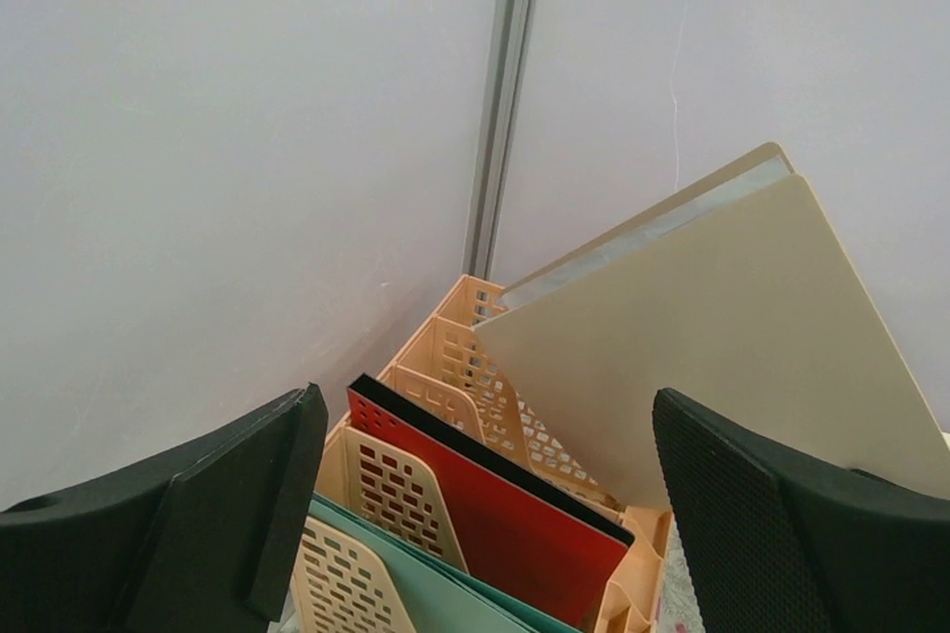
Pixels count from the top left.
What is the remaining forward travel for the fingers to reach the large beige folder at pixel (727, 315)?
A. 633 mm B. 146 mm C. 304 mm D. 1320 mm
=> B
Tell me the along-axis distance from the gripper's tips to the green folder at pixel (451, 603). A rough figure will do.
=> 13 mm
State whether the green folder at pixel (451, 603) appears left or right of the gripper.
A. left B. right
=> A
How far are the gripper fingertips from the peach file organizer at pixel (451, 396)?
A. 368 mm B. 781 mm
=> A
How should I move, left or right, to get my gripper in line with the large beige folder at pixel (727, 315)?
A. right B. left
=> A
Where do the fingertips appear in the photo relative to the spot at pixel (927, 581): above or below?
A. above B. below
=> A
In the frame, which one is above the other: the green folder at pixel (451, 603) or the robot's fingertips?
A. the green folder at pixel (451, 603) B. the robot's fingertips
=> B
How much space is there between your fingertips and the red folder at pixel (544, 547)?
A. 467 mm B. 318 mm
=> B
